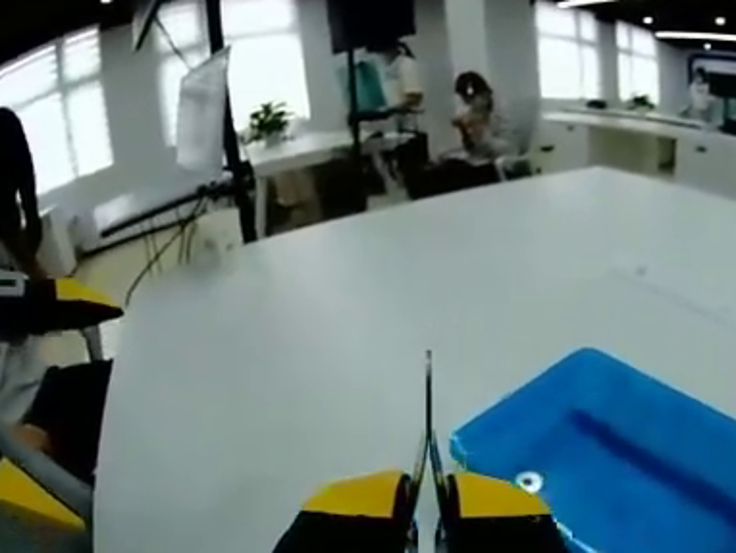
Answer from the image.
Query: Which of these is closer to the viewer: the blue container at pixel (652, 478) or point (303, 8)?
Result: The blue container at pixel (652, 478) is nearer the lens.
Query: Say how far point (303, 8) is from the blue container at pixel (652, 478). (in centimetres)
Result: It comes to 485.8 centimetres.
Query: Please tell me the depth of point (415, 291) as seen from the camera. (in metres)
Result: Approximately 0.449 metres.
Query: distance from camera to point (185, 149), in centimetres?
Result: 81.6 centimetres from the camera.
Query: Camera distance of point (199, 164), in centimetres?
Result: The camera is 73.8 centimetres from point (199, 164).
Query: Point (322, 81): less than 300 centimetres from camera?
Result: nope
